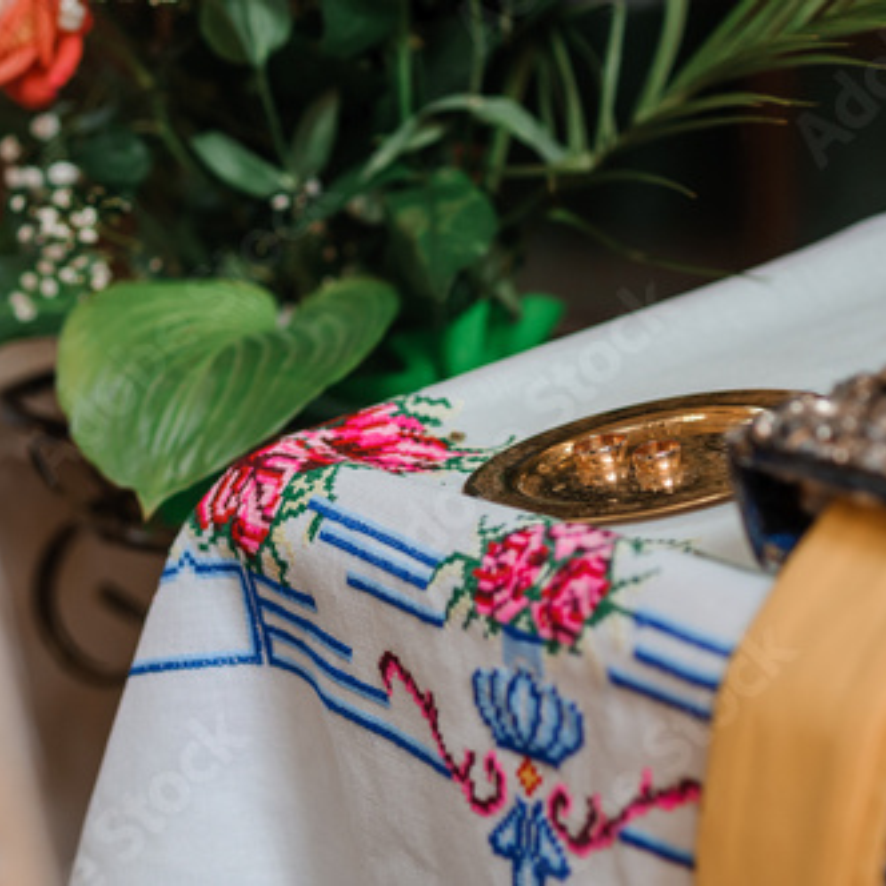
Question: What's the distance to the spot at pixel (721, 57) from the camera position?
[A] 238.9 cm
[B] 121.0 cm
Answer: B

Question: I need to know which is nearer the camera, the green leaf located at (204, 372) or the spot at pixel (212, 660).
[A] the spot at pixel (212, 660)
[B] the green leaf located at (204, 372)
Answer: A

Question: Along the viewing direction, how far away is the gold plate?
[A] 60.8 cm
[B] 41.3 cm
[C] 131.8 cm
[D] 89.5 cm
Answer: D

